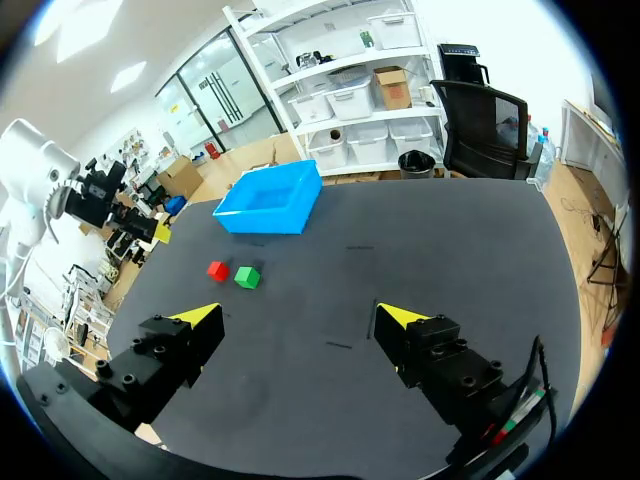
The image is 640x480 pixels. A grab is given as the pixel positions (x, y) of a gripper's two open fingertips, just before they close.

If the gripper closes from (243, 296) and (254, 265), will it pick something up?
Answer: Yes

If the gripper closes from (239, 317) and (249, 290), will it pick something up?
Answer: No

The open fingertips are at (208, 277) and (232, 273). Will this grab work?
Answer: Yes

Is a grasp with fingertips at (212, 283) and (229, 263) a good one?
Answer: Yes

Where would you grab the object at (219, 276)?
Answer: [[212, 283], [228, 263]]

